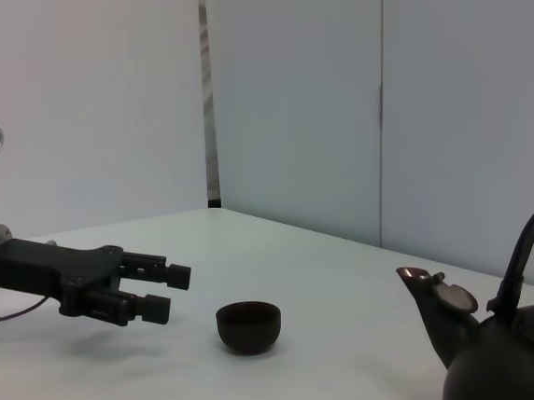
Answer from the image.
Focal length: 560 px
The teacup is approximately 4.8 centimetres in width.
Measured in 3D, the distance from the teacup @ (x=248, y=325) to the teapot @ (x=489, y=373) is 19.9 centimetres.
